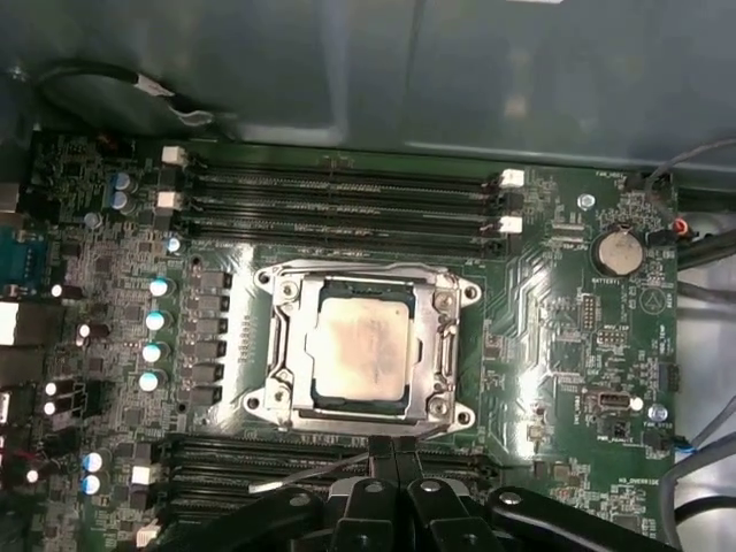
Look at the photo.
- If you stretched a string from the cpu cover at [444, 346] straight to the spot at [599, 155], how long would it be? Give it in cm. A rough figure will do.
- 11 centimeters.
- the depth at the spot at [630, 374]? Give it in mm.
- 205 millimeters.
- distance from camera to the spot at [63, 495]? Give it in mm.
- 199 millimeters.
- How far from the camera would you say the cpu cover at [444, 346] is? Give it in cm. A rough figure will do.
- 20 centimeters.
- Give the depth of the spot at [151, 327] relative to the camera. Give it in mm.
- 197 millimeters.
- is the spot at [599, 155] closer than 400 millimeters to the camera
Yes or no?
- Yes.
